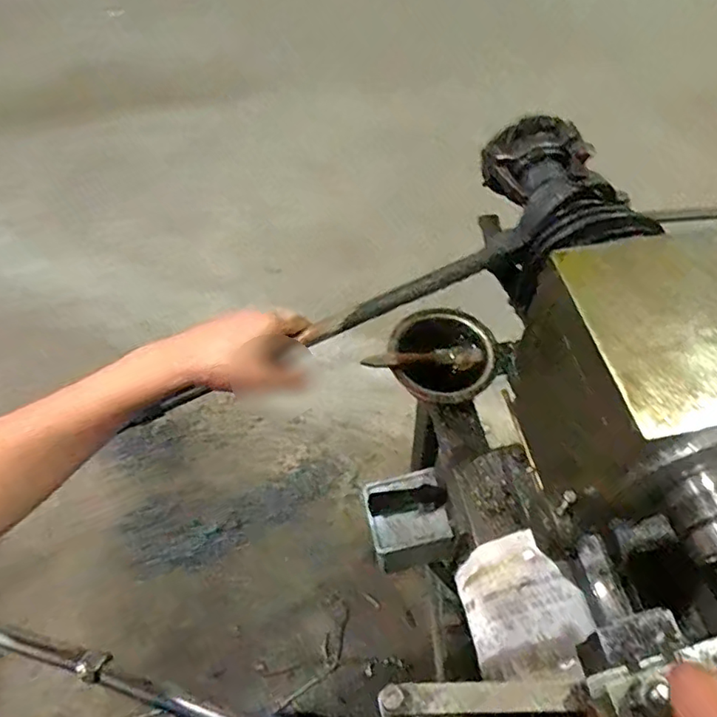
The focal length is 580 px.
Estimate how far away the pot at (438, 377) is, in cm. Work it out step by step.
Opposite edges: (386, 348), (496, 349)
True size parallel to the image plane ~ 13.4 cm
Size in the image = sqrt((496 - 386)**2 + (349 - 348)**2) = 110 px
Depth = focal length * true size / size in the image = 580 * 13.4 / 110 = 70.7 cm
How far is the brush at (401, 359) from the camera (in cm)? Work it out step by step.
Opposite edges: (360, 363), (483, 356)
True size parallel to the image plane ~ 14.9 cm
Size in the image = sqrt((483 - 360)**2 + (363 - 356)**2) = 123 px
Depth = focal length * true size / size in the image = 580 * 14.9 / 123 = 70.3 cm
